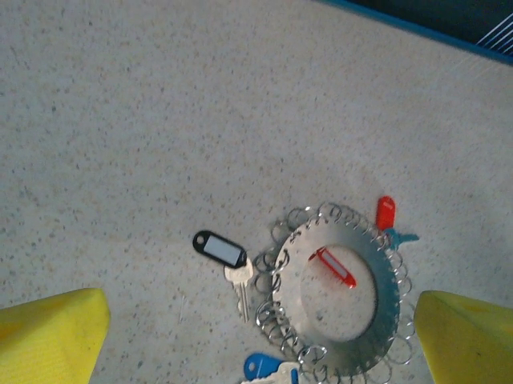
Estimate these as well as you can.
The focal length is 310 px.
The red tag at (333,269) and the black-tagged key at (221,249) differ in distance from the gripper's fingertips, and the farther object is the red tag.
Since the red key at (385,212) won't move, the black-tagged key at (221,249) must go to the right in the image to meet it.
